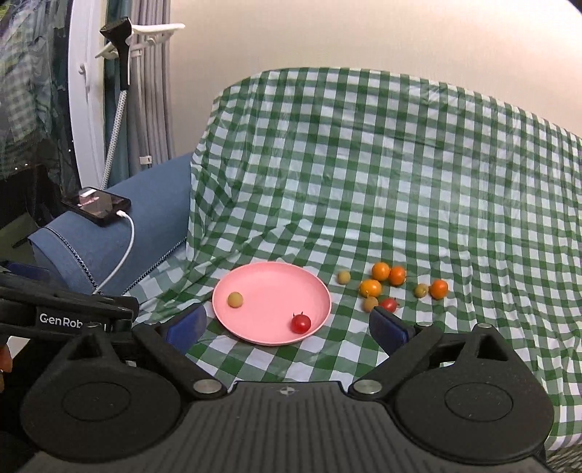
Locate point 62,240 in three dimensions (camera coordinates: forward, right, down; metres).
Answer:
(0.311, -0.350, -0.005)

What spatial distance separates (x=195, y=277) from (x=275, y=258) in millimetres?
176

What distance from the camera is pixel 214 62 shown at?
2.862 ft

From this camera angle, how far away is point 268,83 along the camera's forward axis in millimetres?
725

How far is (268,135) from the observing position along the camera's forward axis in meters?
0.73

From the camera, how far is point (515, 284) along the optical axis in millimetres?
481

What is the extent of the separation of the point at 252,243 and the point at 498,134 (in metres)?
0.77

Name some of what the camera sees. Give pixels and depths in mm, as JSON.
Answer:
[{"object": "pink plate", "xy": [271, 291], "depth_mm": 484}, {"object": "plain cream-coloured wall", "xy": [363, 32], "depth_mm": 669}, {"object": "red tomato", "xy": [301, 323], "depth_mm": 398}, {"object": "green-and-white checked plastic cloth", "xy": [382, 174], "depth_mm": 693}]

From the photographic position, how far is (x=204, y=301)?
0.45m

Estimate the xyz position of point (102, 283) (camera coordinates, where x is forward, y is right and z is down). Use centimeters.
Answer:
(31.7, -26.4, 5.6)

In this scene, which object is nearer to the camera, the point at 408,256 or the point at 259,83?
the point at 408,256

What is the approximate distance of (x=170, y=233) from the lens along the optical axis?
0.51 meters

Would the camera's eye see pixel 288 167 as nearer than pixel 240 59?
Yes

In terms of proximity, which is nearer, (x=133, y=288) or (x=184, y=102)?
(x=133, y=288)

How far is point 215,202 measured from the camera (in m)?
0.65

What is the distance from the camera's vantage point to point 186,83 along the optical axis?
0.95m

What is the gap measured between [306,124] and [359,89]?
0.19m

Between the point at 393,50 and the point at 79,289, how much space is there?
1.01 meters
